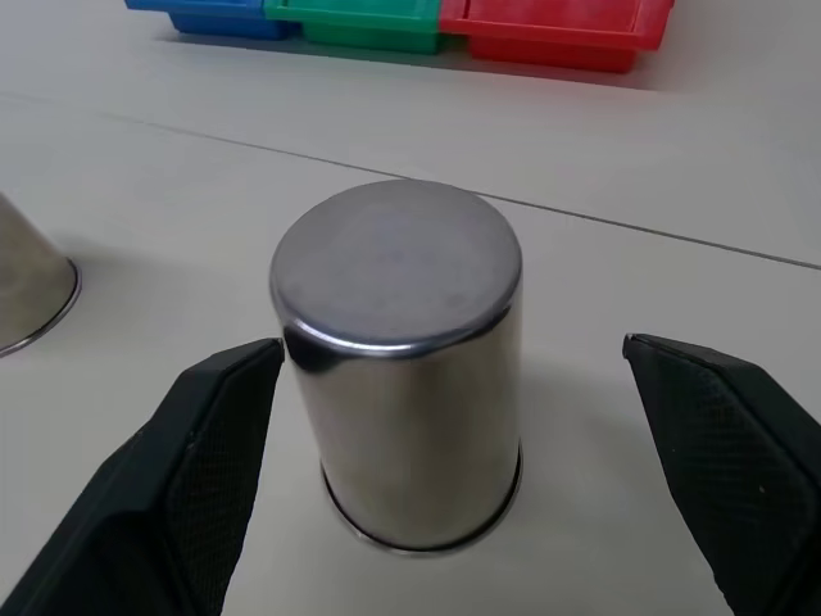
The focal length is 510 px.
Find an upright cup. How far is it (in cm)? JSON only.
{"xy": [400, 365], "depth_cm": 8.4}
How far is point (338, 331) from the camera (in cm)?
8.5
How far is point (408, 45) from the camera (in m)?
0.318
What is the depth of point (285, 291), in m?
0.092
